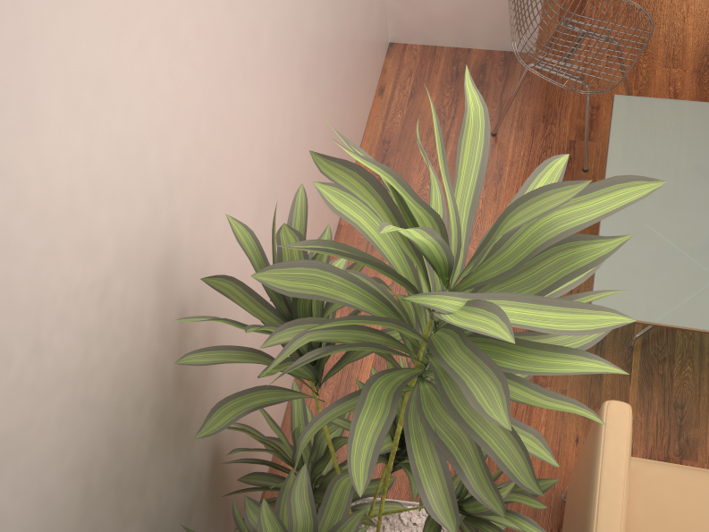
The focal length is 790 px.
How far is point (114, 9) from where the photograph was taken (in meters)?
1.50

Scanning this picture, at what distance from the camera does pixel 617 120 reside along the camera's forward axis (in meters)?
2.92

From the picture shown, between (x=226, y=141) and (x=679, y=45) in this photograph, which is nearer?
(x=226, y=141)

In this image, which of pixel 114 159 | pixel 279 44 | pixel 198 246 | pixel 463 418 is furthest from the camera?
pixel 279 44

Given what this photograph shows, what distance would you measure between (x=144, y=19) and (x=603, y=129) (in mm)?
2530

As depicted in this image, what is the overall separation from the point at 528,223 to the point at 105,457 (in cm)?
104

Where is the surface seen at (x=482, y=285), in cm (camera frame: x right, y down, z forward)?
(20, 3, 126)

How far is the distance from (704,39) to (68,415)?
11.4ft

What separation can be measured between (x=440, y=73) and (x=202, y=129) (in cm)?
219

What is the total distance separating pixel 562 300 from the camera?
1159 mm

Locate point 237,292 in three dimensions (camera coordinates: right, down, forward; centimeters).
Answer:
(-25, 6, 169)

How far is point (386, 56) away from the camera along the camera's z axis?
4009 millimetres

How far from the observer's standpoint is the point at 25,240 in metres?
1.30

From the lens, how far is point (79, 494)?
1.56 meters

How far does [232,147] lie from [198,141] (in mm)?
222

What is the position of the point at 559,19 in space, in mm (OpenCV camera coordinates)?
(1001, -1201, 4018)

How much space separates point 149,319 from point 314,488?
2.59ft

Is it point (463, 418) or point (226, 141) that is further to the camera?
point (226, 141)

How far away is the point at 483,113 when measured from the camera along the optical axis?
1.20 metres

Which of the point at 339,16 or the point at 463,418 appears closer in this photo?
the point at 463,418

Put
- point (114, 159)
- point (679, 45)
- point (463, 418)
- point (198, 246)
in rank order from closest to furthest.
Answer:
point (463, 418) < point (114, 159) < point (198, 246) < point (679, 45)

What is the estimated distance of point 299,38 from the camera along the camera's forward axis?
2613 millimetres

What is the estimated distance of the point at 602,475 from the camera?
2.00 meters
